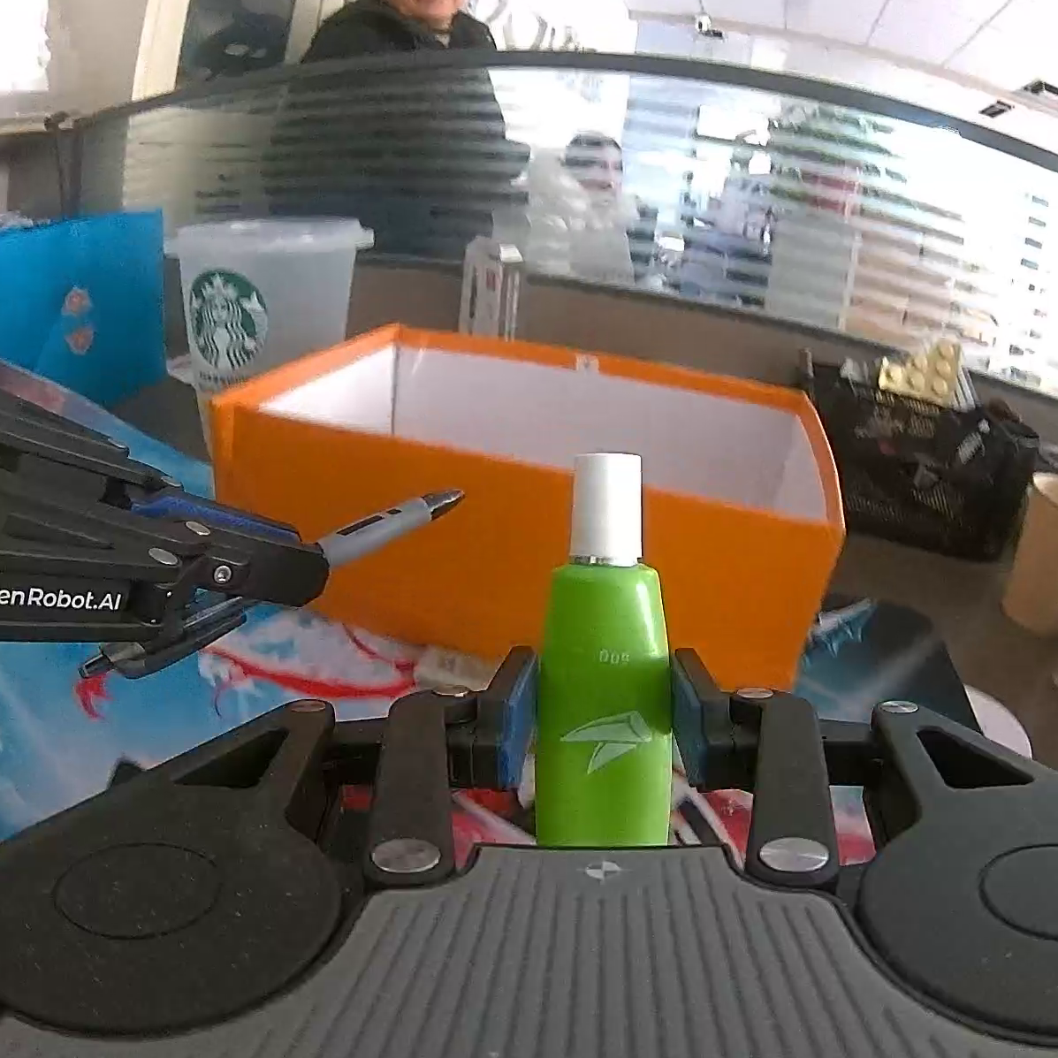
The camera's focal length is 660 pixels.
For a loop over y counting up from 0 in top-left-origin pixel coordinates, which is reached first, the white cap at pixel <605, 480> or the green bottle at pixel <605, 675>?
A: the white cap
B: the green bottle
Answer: A
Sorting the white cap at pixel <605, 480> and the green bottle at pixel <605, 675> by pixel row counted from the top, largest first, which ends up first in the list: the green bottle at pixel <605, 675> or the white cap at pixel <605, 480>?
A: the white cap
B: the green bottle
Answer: B
